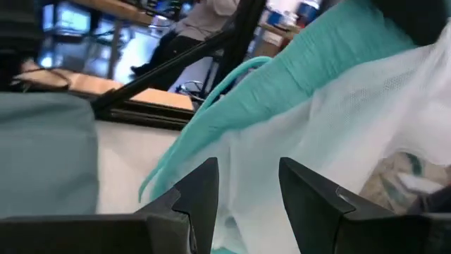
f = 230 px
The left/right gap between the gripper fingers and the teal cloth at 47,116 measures 22.8 centimetres left.
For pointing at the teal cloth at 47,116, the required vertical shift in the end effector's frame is down.
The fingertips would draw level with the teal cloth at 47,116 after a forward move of 16.4 centimetres.
